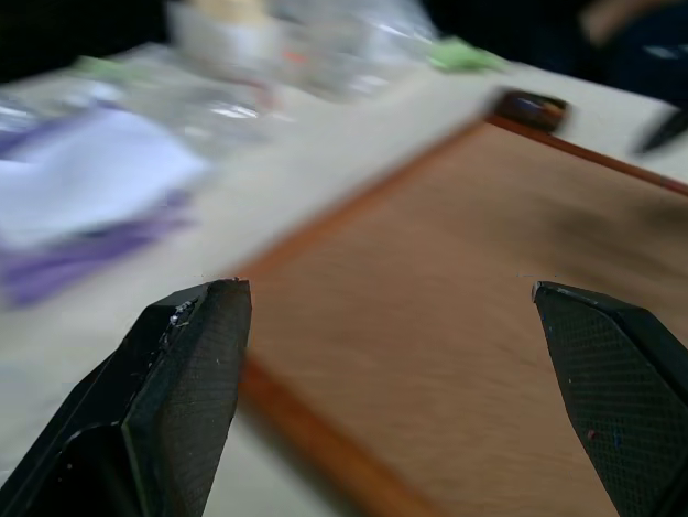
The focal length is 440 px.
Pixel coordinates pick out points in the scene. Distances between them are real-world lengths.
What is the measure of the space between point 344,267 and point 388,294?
0.036 m

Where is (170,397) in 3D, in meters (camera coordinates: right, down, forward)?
(-0.024, 0.019, 0.058)

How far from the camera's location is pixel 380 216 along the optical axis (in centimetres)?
32.9

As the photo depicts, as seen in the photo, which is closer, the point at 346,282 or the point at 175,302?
the point at 175,302

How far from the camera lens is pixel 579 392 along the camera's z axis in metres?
0.084

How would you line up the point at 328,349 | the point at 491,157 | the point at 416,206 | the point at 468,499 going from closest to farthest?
the point at 468,499 → the point at 328,349 → the point at 416,206 → the point at 491,157

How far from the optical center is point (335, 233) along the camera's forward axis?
311 mm

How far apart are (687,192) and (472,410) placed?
1.067ft

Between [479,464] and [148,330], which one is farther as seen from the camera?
[479,464]

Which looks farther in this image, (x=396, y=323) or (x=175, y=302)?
(x=396, y=323)

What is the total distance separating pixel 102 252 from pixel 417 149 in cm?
30.0

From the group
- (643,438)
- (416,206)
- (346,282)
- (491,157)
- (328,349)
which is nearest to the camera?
(643,438)

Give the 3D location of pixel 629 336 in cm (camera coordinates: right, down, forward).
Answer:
(4.6, 1.3, 6.9)

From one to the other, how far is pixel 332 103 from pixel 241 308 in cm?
45.2

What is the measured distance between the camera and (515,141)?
44.1cm

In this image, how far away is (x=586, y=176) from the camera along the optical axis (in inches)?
15.54

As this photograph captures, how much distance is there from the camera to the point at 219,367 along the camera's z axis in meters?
0.078

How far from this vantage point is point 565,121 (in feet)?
1.614

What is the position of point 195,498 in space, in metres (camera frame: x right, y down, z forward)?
(-0.023, 0.037, 0.066)

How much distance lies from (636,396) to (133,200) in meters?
0.269

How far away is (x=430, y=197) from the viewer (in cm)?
35.2

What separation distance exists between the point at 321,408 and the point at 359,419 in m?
0.019

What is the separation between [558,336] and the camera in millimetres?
93
